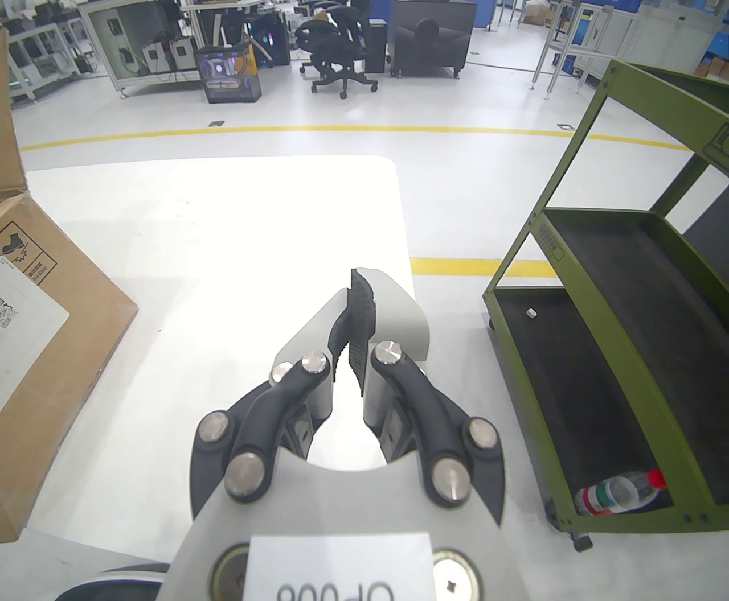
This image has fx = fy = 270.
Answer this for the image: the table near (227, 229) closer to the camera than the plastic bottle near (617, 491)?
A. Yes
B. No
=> A
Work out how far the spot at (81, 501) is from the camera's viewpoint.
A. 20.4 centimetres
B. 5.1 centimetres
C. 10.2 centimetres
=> A
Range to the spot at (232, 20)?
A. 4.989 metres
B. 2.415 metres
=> B
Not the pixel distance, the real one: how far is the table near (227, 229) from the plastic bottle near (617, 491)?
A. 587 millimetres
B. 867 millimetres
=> B
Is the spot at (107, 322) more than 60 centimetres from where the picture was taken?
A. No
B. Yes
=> A
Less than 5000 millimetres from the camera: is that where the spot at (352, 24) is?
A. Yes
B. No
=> A
